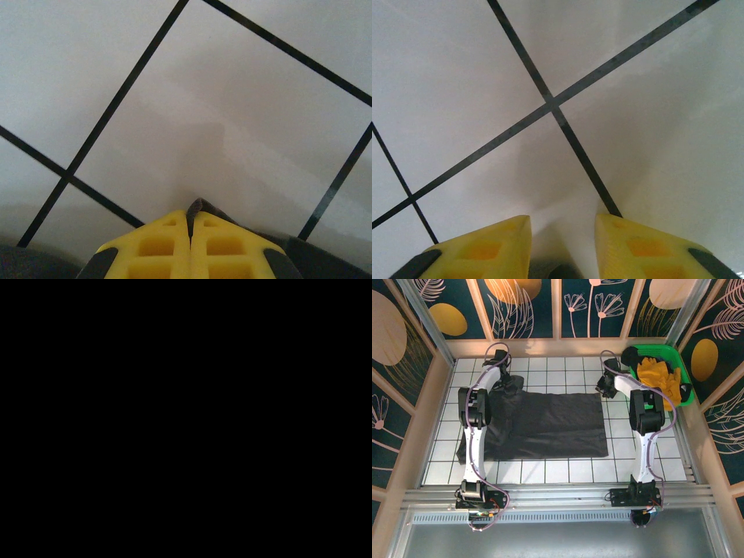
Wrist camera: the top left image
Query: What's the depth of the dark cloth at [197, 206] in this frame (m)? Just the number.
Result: 0.092
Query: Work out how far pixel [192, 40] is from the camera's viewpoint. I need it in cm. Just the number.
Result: 10.1
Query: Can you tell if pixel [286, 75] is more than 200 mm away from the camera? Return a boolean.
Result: False
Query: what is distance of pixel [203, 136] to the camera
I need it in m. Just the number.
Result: 0.100
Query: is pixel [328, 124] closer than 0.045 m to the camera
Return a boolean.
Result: False
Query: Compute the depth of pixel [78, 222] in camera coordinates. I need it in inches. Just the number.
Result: 4.0
